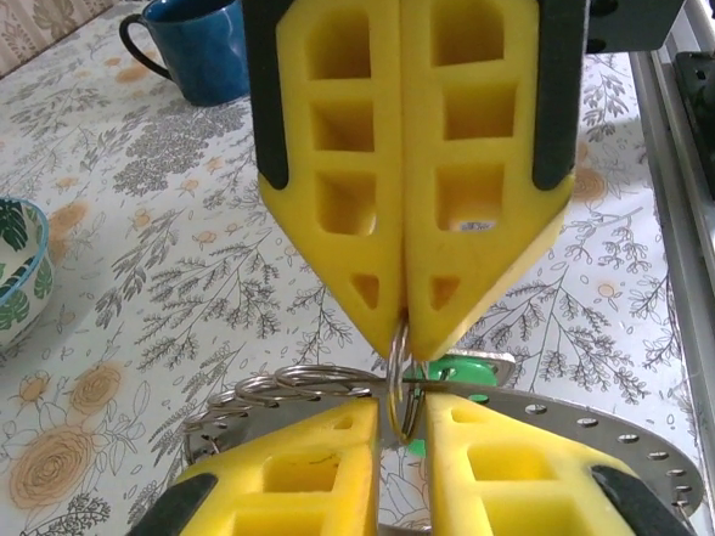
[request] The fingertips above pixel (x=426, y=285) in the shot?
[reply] No.
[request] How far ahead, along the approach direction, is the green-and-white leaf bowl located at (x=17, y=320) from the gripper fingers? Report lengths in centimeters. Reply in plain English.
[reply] The green-and-white leaf bowl located at (x=17, y=320) lies ahead of the gripper tips, along the gripper axis, by 15.0 centimeters.
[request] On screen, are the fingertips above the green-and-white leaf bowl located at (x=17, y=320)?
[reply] No.
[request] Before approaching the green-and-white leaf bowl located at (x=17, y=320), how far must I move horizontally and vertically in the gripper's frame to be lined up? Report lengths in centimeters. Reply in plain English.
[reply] In the end effector's frame, pointing the fingers straight at the green-and-white leaf bowl located at (x=17, y=320) calls for a shift of 21.5 centimeters to the left and 8.2 centimeters down.
